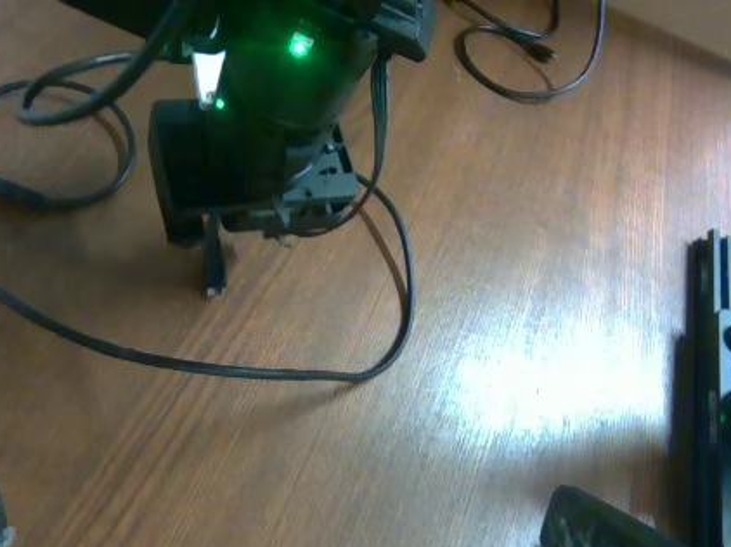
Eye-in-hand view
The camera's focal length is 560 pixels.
Q1. How far left/right must the TCP travel to sit in line with the black rail @ column 707, row 416?
A. right by 30.2 centimetres B. left by 30.2 centimetres
A1. A

Q2. Measured only along the gripper's pointing direction, how far away from the fingertips is the black rail @ column 707, row 416?
A. 35.9 centimetres B. 25.5 centimetres
A2. B

